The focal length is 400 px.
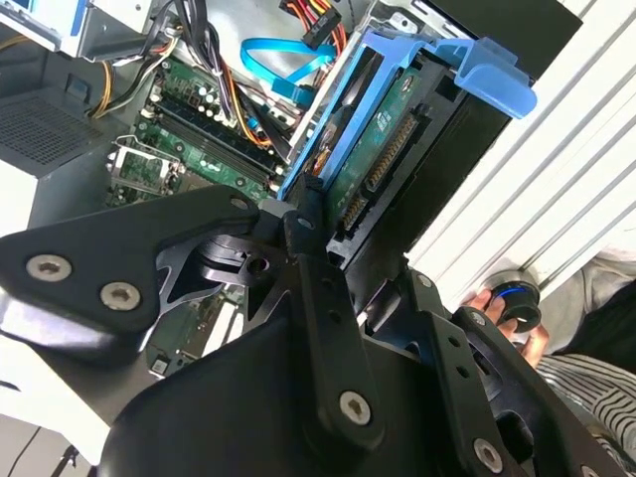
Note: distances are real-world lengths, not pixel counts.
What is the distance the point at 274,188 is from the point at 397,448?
14.72 inches

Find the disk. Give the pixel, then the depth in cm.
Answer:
(383, 148), 12.2 cm

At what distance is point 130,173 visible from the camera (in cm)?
45.0

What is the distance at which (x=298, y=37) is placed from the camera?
0.385m

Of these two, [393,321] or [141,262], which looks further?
[393,321]

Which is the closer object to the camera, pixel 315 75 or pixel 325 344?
pixel 325 344

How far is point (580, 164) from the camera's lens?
42.4 cm

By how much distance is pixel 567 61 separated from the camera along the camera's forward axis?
0.376 metres

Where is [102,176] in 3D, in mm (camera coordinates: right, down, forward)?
(-234, -66, 429)

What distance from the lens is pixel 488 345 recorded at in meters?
0.108

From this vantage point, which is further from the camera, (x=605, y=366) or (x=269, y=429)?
(x=605, y=366)

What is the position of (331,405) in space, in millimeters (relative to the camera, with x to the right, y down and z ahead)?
(2, 26, 61)

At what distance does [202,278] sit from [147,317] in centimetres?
4.0

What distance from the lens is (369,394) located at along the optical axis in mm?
66

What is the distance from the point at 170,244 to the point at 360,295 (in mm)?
73

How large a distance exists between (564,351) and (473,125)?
867mm

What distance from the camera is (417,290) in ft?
0.389

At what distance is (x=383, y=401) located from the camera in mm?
75
